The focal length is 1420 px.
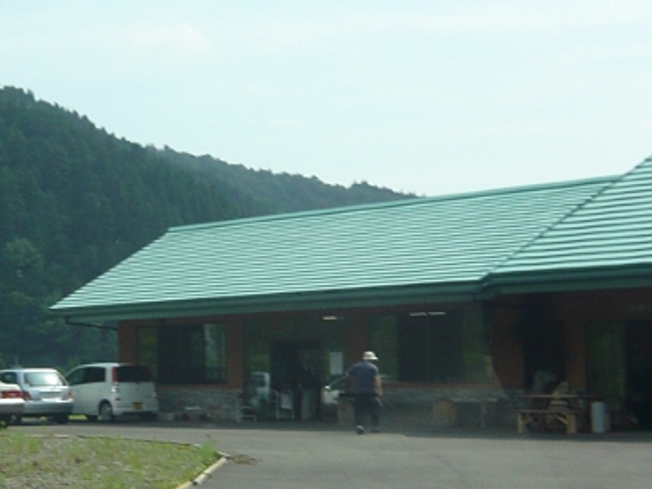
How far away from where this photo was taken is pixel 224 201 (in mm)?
3379

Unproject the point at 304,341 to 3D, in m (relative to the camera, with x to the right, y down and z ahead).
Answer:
(-0.07, 0.30, 4.36)

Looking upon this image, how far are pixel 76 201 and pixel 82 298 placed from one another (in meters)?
0.61

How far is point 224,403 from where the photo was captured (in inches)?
245

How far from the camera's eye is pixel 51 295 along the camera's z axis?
11.7 ft

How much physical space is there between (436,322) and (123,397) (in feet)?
92.3

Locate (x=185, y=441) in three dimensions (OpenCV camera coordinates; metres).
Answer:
(-0.85, 1.20, 8.54)

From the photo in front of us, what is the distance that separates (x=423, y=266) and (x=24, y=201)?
0.99 metres

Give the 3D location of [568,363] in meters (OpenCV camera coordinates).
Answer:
(0.52, 0.26, 3.20)

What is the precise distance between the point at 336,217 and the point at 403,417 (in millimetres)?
521

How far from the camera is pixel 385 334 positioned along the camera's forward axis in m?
3.59

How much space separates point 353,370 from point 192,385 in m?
5.13

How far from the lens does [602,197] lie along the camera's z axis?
2972 mm

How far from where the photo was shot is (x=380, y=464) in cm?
422

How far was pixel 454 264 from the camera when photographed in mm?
3268

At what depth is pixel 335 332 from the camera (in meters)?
3.56

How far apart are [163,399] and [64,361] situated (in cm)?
544

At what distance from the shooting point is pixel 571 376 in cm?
321
